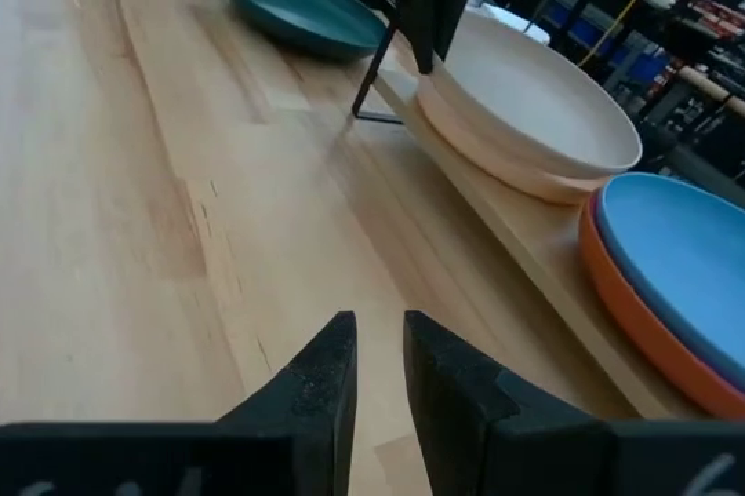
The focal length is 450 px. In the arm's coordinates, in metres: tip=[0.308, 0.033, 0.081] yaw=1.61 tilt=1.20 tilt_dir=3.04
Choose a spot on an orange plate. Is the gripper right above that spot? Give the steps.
Orange plate: pixel (686, 371)
Going straight down, the gripper lands at: (277, 476)
Gap right in the picture ≈ 0.177 m
Gap up in the picture ≈ 0.048 m
Picture right, in the arm's axes = (cos(yaw), sin(yaw)) = (cos(1.61), sin(1.61)) = (-0.039, 0.999)
Picture up, in the arm's axes = (-sin(yaw), cos(yaw)) = (-0.999, -0.039)
Move = gap right × picture right + gap up × picture up = 0.177 × (-0.039, 0.999) + 0.048 × (-0.999, -0.039) = (-0.055, 0.175) m
Target = tip + move = (0.308, 0.033) + (-0.055, 0.175) = (0.253, 0.208) m
Distance to move = √((-0.055)² + 0.175²) = 0.183 m
Lined up (within 0.02 m)? 0.183 ≥ 0.02, so no
